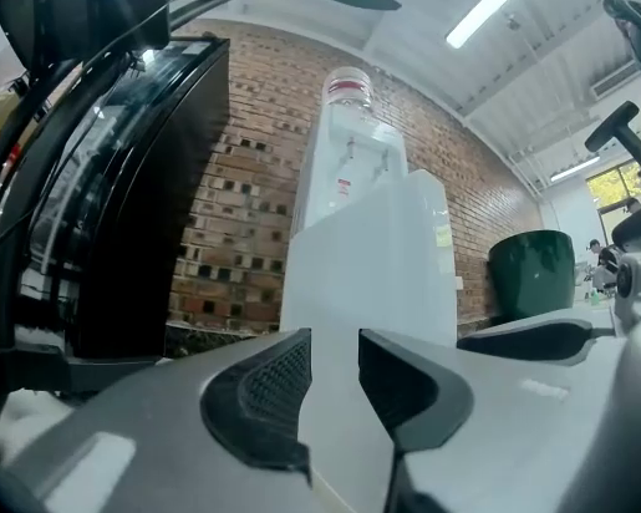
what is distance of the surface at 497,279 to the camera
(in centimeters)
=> 120.2 cm
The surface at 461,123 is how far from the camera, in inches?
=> 69.7 in
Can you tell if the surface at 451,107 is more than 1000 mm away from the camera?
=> yes
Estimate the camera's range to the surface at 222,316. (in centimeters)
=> 62.2 cm
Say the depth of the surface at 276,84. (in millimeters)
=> 866 mm
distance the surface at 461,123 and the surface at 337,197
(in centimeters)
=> 278.3 cm
